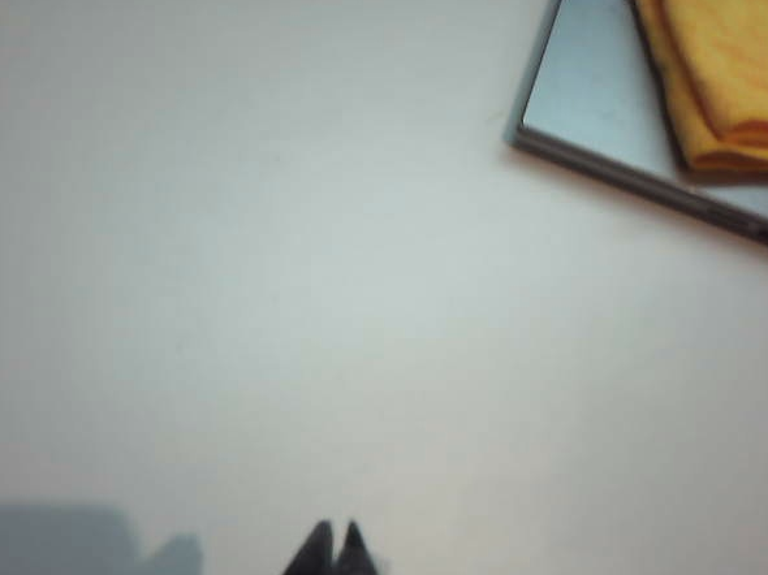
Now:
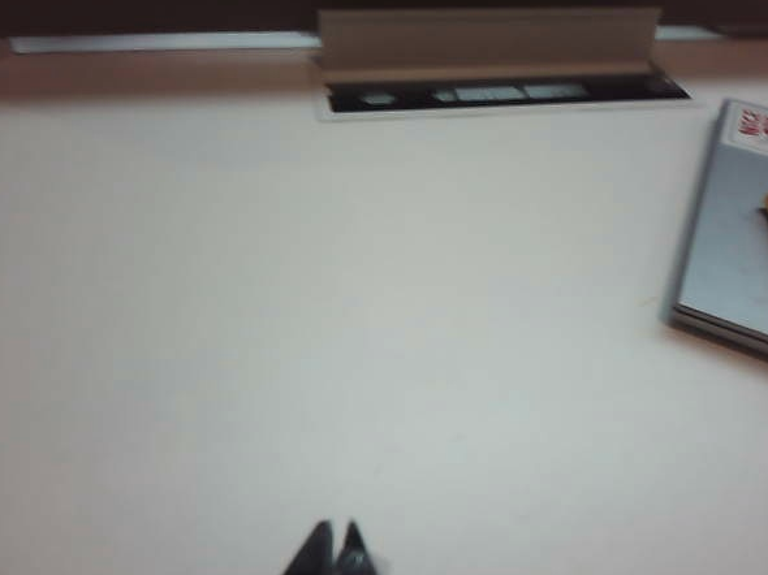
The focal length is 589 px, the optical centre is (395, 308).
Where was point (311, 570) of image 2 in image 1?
on the gripper
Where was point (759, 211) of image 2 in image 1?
[625, 0]
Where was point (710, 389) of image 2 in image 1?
[543, 220]
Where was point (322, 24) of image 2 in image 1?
out of view
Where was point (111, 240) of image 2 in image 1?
out of view
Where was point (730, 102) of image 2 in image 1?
out of view
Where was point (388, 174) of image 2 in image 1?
out of view
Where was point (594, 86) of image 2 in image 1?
out of view
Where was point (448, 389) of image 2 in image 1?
[268, 240]
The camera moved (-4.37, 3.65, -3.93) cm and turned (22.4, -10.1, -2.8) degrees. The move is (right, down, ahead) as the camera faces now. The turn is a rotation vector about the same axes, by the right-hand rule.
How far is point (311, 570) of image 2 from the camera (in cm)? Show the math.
Match in image 1: it moves with the camera, so can't triangulate
Estimated depth ~ 8.3 cm
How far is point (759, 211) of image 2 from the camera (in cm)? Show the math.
Match in image 1: (625, 0)
Lens distortion: small
Corrected for the turn = (625, 0) rotated by (-22.4, 10.1, 2.8) degrees = (730, 254)
Shift in y = 254 - 211 = 43 px
Pixels from centre = 254 - 308 = -54 px
Depth = (focal length * move down - pixels from centre * move ahead) / shift = (589 * 3.65 - (-54) * (-3.93)) / 43 = (2149.85 - 212.22) / 43 = 1937.63 / 43 = 45.1 cm
